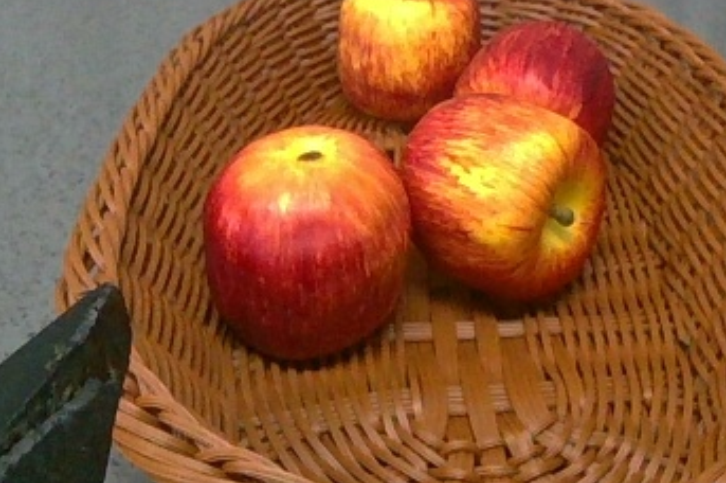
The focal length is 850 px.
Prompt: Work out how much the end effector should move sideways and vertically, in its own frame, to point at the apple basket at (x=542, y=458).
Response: right: 1.4 in and down: 5.5 in

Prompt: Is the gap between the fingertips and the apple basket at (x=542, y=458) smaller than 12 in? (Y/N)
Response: Y

